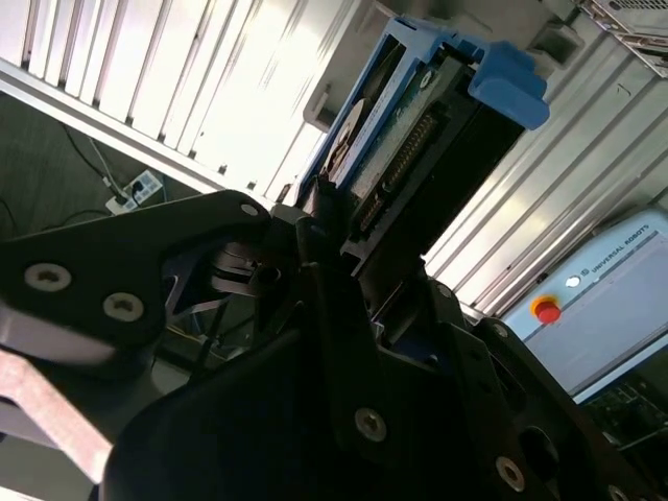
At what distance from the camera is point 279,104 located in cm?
47.2

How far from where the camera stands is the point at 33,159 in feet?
4.692

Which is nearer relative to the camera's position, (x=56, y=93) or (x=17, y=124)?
(x=56, y=93)

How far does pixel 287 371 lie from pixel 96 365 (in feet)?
0.102

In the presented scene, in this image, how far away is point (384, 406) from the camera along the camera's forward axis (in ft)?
0.229

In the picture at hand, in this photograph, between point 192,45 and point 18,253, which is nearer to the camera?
point 18,253

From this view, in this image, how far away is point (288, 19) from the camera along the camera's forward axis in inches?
16.75

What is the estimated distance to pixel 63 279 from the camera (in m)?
0.069

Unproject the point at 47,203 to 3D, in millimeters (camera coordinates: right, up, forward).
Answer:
(-1051, 169, 1515)

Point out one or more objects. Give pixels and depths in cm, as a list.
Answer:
- disk (402,145): 11.7 cm

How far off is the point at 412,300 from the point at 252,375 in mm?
67

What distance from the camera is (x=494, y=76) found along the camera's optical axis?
0.098 metres

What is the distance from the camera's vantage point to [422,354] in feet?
0.362

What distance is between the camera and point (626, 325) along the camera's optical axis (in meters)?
0.575

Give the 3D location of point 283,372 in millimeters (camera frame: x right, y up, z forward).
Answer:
(-9, -22, 75)

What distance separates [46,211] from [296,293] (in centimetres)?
179.1

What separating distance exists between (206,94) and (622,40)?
435 mm

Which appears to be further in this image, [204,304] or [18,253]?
[204,304]
